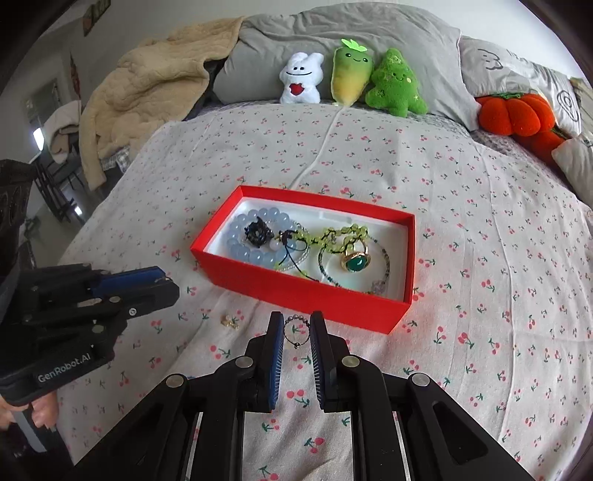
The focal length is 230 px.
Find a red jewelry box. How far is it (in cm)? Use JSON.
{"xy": [367, 311], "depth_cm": 15.5}
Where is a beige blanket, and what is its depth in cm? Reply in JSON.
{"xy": [134, 106], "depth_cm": 63.1}
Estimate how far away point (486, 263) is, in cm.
19.3
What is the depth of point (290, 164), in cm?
33.8
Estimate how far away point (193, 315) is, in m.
0.197
